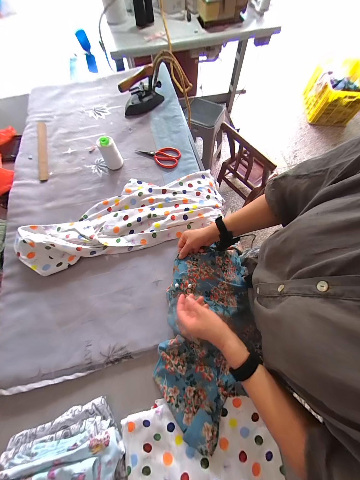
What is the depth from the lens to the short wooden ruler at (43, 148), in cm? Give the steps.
Edges: (41, 121), (44, 182)
True span across the line of sight ≈ 26.1 cm
Apparent span = √((44 − 41)² + (182 − 121)²) = 61 px
Focal length ≈ 170 px
Depth = focal length × true span / apparent span = 170 × 26.1 / 61 = 72.7 cm
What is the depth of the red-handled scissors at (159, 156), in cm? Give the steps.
Edges: (136, 152), (180, 152)
True span across the line of sight ≈ 18.2 cm
Apparent span = 180 − 136 = 44 px
Depth = focal length × true span / apparent span = 170 × 18.2 / 44 = 70.3 cm
